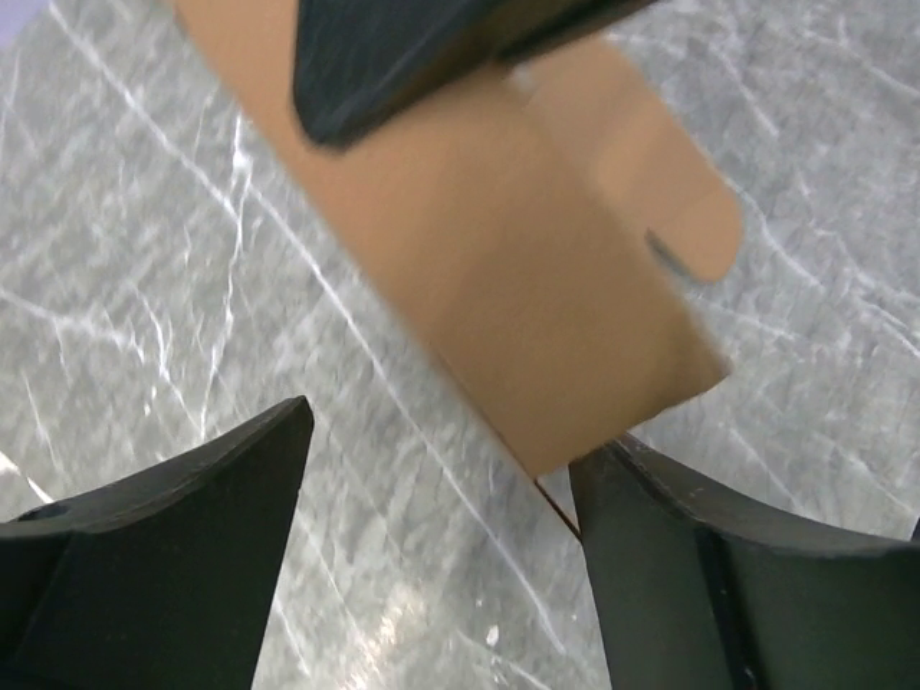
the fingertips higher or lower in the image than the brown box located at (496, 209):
lower
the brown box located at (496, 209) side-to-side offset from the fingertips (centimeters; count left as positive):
-1.3
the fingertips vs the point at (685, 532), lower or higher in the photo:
higher
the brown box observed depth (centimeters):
11.3
